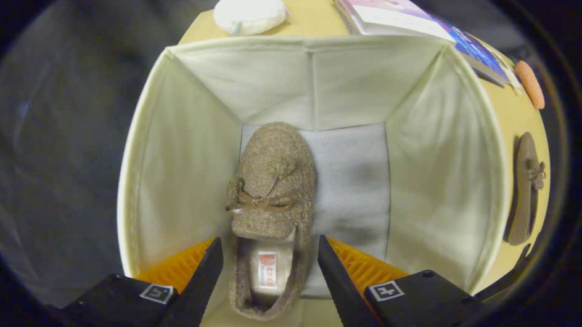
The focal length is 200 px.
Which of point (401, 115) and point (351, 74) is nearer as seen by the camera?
point (351, 74)

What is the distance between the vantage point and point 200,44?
0.09 metres

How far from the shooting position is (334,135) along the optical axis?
23.8 cm

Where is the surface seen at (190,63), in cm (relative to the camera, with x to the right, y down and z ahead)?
(-6.8, -8.0, 11.1)

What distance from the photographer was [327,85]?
0.15 meters

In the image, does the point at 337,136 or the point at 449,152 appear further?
the point at 337,136

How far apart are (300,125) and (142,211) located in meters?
0.19

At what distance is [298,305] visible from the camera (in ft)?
0.60

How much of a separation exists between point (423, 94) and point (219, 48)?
0.502ft

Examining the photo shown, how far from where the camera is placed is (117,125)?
1.003ft

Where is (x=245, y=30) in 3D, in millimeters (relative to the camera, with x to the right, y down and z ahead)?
(-77, -278, 284)

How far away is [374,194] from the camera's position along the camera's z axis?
0.705ft

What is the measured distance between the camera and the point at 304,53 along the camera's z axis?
108 mm

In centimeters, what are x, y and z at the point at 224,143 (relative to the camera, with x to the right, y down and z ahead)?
(-6.4, -2.3, 18.7)

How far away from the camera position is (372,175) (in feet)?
0.72

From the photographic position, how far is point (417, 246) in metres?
0.14

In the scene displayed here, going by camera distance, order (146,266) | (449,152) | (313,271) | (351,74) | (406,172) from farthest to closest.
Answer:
(313,271) → (406,172) → (351,74) → (449,152) → (146,266)

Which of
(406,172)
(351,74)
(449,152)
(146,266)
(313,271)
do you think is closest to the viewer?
(146,266)

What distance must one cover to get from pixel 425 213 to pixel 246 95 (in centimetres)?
18.9

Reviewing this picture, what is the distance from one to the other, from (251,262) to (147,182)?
0.484 feet

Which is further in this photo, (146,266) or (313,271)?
(313,271)

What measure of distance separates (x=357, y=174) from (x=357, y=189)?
0.02 m

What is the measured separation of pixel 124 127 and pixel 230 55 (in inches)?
15.41
